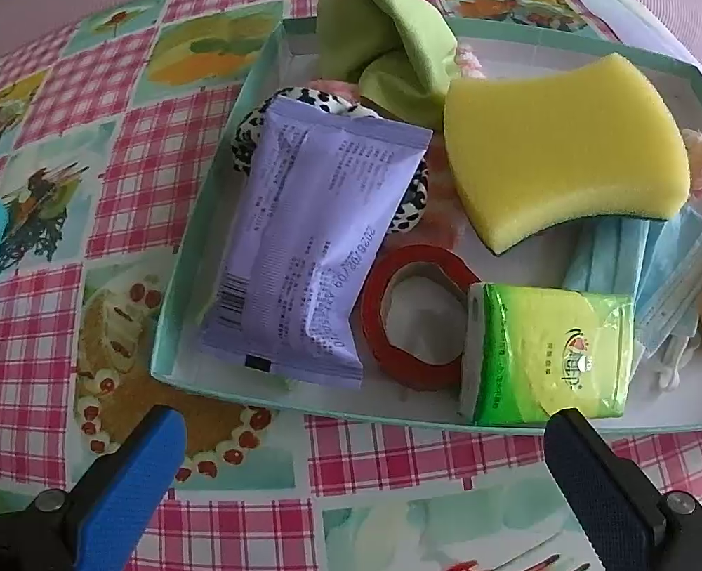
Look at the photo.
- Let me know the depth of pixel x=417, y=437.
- 6.5in
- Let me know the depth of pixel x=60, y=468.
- 6.5in
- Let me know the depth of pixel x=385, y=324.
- 7.1in
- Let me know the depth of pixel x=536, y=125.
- 5.8in
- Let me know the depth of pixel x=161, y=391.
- 7.1in
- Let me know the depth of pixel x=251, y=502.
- 6.2in
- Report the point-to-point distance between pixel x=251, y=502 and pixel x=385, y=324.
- 3.7in
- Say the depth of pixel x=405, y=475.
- 6.2in
